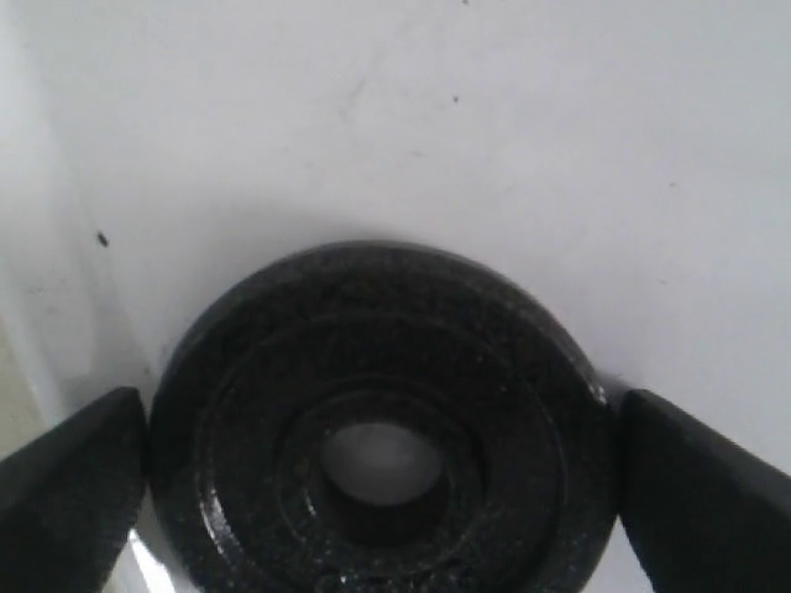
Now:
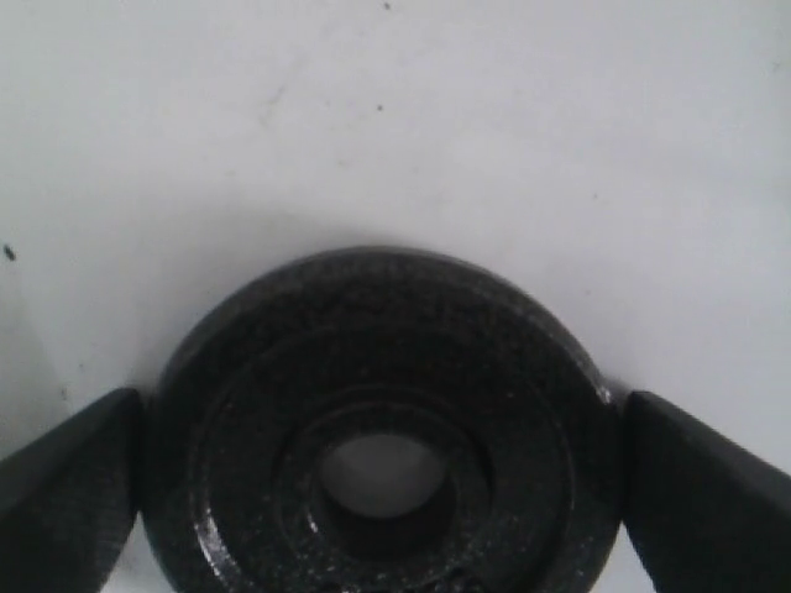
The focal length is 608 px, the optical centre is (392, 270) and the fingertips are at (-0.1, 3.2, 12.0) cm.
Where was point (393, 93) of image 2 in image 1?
[465, 88]
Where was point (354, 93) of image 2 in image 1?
[428, 90]
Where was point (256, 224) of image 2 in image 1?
[329, 217]
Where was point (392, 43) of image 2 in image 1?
[467, 43]
